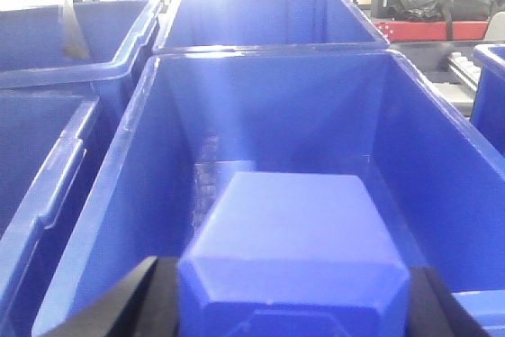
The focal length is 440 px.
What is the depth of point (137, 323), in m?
0.09
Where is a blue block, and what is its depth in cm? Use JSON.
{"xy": [40, 31], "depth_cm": 77.2}
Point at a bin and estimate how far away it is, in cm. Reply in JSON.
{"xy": [217, 24], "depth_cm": 100.8}
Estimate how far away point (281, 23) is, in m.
1.02
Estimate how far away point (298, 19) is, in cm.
101.6
